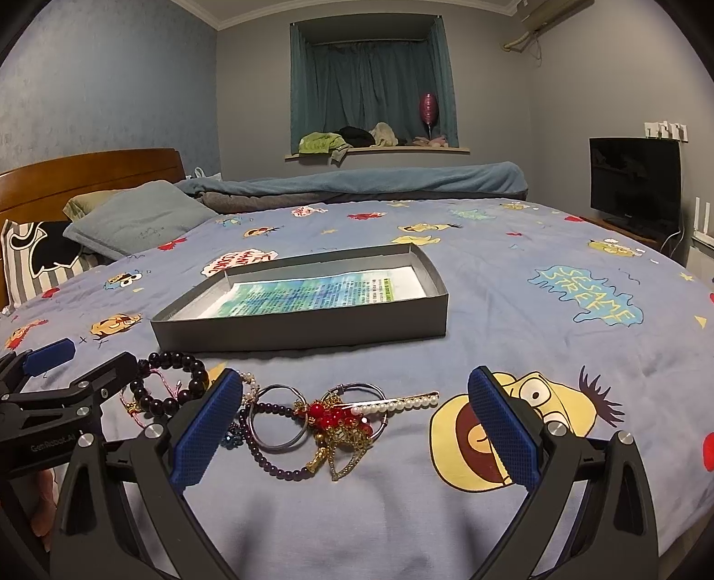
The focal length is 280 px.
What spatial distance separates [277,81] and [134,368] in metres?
2.706

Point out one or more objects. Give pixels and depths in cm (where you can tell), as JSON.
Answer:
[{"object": "pearl hairpin", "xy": [395, 403], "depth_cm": 16.9}, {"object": "dark television", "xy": [635, 177]}, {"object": "red-beaded gold ornament", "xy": [333, 417], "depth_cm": 15.9}, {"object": "purple bead strand", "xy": [288, 475]}, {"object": "silver ring hoop", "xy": [278, 422]}, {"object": "printed sheet", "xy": [310, 294], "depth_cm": 35.1}]

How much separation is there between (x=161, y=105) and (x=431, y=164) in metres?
2.219

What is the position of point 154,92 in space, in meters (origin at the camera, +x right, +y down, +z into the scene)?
(-1.370, -1.359, 1.168)

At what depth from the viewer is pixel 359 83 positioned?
239.5cm

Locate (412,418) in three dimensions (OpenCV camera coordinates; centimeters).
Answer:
(3.5, 8.0, 16.0)

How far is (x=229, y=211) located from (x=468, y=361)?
1.365 metres

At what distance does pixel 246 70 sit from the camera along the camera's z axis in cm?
187.1

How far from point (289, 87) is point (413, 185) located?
1746 millimetres

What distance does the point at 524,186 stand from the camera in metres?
1.105

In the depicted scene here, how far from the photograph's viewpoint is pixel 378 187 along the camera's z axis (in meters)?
1.235

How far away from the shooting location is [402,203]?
1.132m

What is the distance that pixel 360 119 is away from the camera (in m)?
2.560

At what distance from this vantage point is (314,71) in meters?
2.257

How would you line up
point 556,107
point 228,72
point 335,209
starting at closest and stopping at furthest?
point 335,209, point 556,107, point 228,72

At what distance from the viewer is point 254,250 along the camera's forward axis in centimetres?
60.4

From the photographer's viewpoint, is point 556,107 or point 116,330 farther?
point 556,107

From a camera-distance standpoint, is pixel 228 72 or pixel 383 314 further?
pixel 228 72
